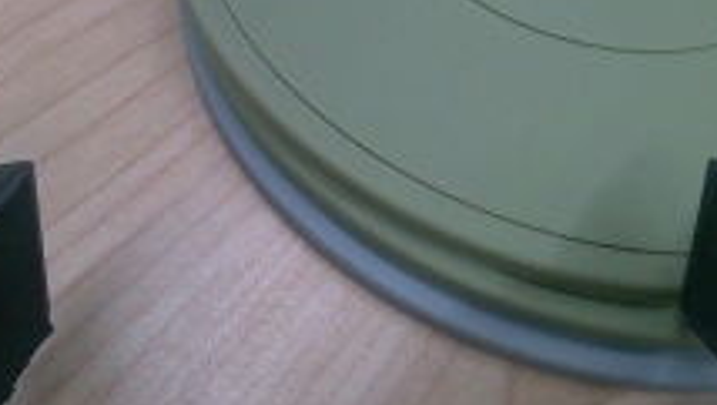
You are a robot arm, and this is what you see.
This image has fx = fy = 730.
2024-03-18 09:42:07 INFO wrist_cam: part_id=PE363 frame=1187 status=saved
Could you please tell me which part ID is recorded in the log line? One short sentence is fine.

The recorded part ID is PE363.

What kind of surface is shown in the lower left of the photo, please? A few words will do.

A light wood-grain surface

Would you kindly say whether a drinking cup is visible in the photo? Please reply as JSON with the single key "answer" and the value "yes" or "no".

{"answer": "no"}

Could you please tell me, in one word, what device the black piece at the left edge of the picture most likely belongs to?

Gripper

Estimate depth: pixel (537, 192). Use centimeters.

Looks like 10.9 cm.

